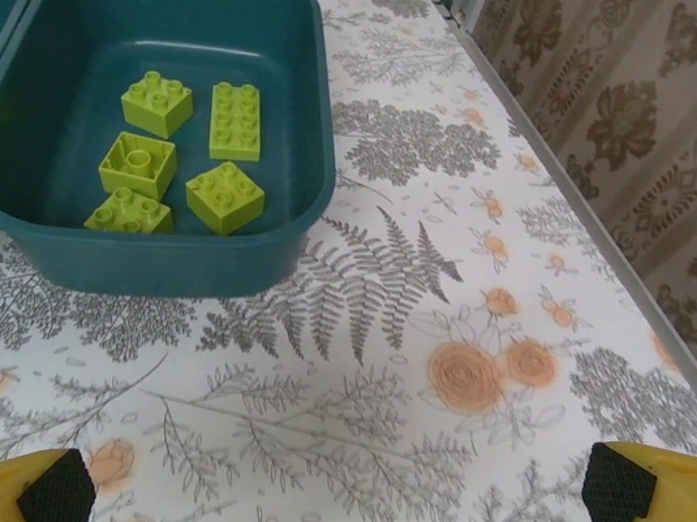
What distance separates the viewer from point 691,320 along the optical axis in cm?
36.5

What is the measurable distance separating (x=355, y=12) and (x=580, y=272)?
0.310 m

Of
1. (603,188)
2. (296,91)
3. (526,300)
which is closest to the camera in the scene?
(526,300)

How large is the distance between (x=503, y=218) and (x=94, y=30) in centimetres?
30.5

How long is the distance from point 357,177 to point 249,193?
0.087 meters

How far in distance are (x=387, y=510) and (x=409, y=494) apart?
13 mm

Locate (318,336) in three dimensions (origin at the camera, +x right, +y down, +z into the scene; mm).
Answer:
(-16, 40, 265)

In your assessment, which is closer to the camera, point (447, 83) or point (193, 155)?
point (193, 155)

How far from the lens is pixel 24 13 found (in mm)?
275

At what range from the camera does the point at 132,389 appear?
0.752 feet

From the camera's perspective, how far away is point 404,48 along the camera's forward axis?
448 mm

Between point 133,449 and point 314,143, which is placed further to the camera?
point 314,143

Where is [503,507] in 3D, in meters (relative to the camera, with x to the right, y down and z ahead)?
(0.071, 0.113, 0.231)

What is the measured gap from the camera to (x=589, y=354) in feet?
0.957

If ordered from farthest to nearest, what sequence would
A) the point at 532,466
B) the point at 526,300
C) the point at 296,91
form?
the point at 296,91, the point at 526,300, the point at 532,466

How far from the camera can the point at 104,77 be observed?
0.346m

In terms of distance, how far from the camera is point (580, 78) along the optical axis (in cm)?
43.9

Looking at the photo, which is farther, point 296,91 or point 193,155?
point 296,91

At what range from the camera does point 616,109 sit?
1.338ft

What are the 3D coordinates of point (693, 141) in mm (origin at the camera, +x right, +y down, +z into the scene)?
(234, -81, 351)

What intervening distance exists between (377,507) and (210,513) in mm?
72

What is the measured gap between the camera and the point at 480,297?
0.301 metres

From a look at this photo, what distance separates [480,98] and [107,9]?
287 millimetres
